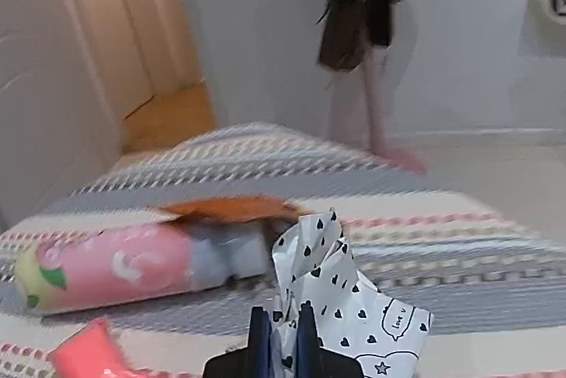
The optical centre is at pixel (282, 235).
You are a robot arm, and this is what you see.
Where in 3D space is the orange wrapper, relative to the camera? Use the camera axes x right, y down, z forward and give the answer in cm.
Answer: -2.9, -0.7, 23.6
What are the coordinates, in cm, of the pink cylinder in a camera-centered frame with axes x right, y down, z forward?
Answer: -9.5, 2.9, 23.6
